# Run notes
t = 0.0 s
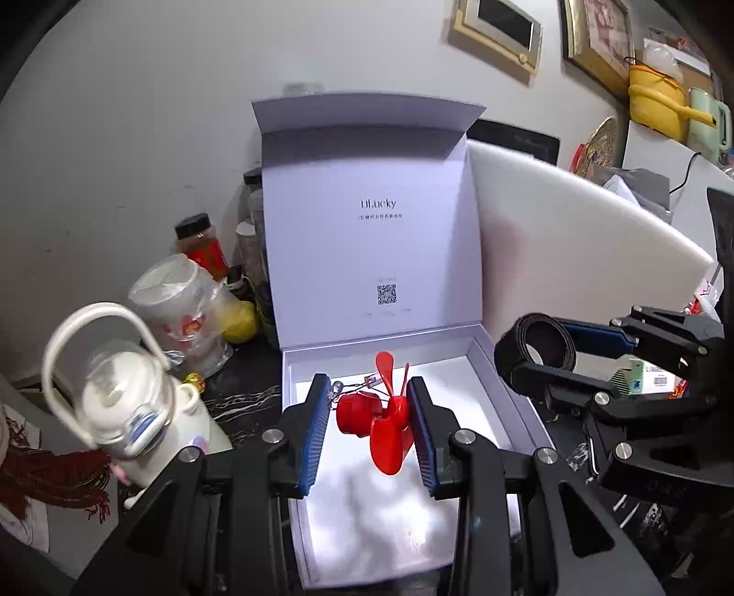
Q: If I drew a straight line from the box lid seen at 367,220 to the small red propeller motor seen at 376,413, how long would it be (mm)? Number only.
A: 204
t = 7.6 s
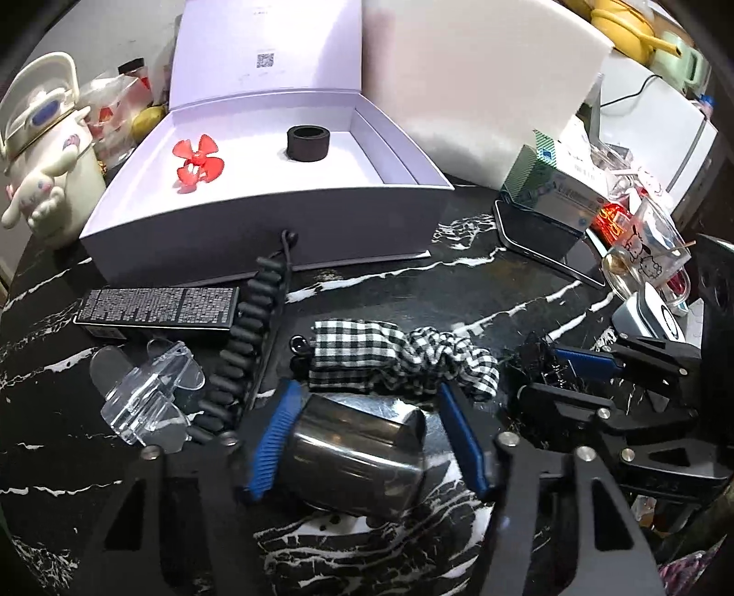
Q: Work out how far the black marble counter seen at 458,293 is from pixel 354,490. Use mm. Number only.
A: 142
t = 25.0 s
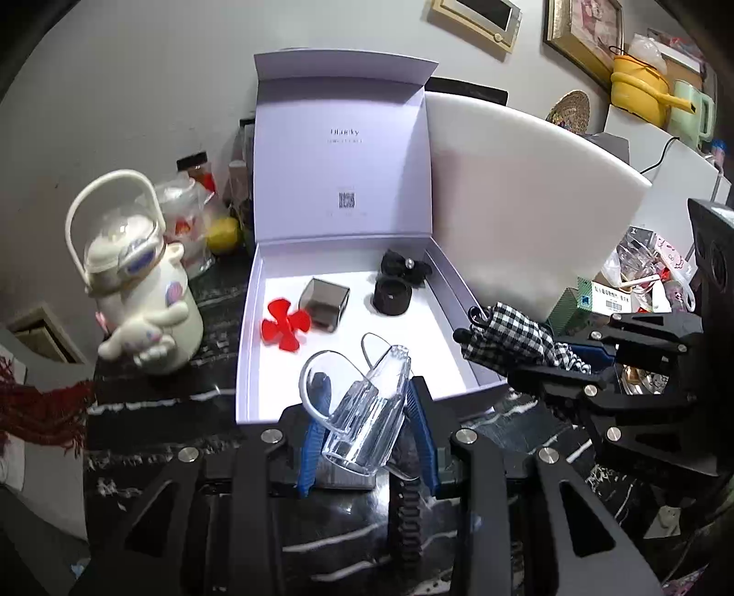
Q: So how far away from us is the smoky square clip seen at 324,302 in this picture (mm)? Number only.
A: 282
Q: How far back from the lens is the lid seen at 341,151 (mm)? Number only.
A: 304
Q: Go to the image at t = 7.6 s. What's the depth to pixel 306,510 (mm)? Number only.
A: 100
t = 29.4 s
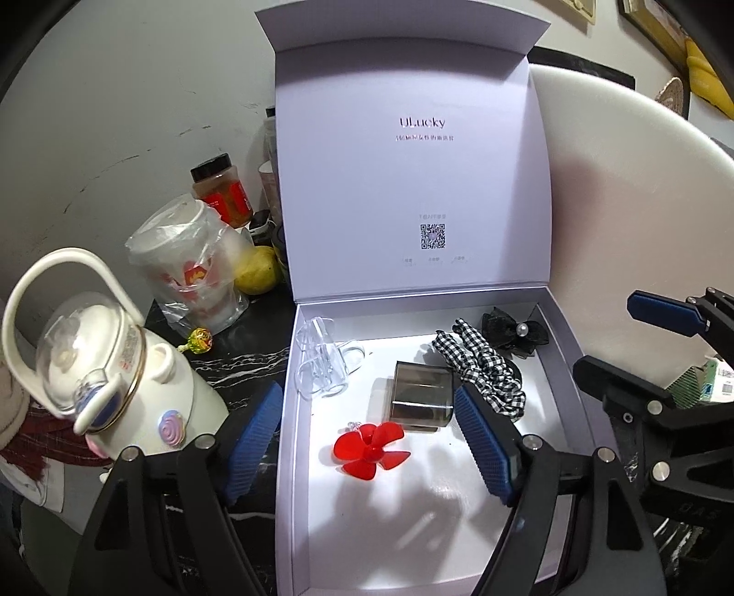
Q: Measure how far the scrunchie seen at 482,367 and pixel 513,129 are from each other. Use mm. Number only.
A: 194
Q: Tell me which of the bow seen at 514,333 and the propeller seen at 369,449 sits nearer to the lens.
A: propeller
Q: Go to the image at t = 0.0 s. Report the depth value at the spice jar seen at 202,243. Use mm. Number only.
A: 364
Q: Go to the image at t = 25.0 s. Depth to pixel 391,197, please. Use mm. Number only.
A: 332
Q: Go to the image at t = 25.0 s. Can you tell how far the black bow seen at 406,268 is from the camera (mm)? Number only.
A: 343
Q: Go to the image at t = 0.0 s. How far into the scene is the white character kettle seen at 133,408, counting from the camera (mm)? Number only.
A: 117
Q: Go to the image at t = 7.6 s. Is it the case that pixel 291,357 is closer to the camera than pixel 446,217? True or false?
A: true
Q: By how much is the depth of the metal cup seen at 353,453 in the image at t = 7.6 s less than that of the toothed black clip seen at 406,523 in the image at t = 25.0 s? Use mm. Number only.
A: 65
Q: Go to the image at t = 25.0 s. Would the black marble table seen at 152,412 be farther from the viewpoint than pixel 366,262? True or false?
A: false
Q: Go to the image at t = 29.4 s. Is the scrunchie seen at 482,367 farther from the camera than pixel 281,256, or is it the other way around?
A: pixel 281,256
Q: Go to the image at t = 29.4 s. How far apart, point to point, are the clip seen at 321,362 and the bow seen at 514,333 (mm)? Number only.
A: 164
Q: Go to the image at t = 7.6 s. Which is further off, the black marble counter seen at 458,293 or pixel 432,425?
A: black marble counter seen at 458,293
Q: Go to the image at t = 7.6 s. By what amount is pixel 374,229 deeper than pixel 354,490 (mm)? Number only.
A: 81
